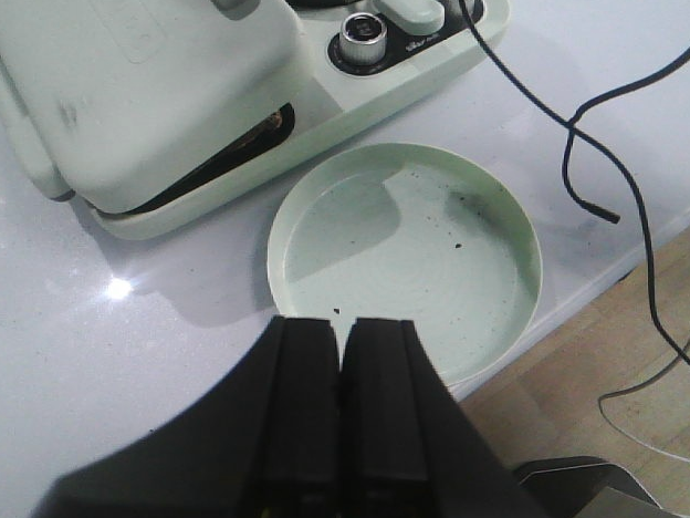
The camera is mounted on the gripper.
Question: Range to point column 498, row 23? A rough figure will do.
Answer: 41 cm

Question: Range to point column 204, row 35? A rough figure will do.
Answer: 31 cm

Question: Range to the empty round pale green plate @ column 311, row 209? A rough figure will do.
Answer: 40 cm

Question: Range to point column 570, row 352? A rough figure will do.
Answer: 115 cm

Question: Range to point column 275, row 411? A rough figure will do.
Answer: 8 cm

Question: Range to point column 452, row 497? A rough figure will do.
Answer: 7 cm

